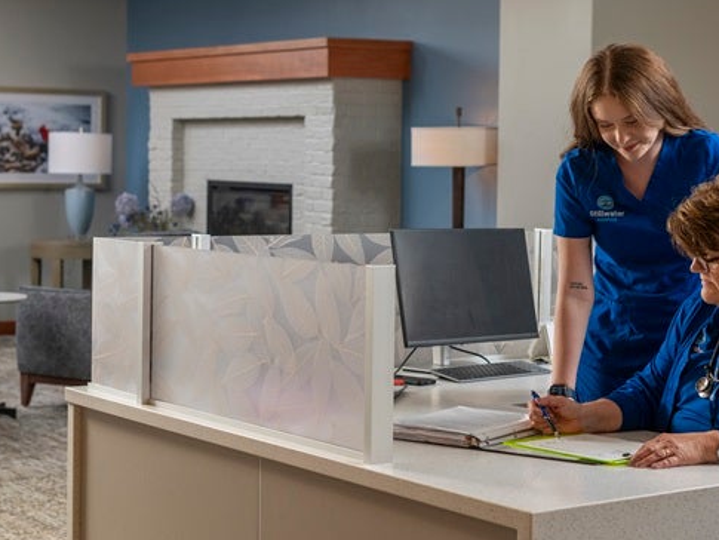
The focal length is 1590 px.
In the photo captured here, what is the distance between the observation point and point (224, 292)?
301 cm

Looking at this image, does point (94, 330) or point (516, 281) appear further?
point (516, 281)

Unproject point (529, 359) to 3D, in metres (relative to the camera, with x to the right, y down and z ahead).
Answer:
(0.49, 0.26, 4.60)

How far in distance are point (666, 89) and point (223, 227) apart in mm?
7231

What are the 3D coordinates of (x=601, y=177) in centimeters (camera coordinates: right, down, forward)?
(51, -20, 336)

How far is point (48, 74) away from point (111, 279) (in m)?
8.34

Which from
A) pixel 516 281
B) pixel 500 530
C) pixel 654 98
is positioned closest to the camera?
pixel 500 530

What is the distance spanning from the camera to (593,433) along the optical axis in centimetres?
300

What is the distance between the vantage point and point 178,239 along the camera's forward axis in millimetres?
3746

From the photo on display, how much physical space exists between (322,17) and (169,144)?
168 cm

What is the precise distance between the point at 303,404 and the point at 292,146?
6.82 meters

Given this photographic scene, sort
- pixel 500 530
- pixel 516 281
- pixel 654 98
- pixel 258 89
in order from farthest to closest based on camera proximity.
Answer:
1. pixel 258 89
2. pixel 516 281
3. pixel 654 98
4. pixel 500 530

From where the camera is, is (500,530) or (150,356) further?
(150,356)

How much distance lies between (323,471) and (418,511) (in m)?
0.23

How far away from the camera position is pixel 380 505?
102 inches

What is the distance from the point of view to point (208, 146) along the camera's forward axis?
412 inches

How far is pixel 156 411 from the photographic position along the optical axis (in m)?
3.20

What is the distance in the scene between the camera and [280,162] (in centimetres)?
966

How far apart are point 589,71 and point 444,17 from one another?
18.0 feet

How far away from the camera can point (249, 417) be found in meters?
2.95

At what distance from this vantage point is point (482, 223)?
27.3 ft

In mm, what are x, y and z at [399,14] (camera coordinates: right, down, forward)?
(226, -1446, 8962)
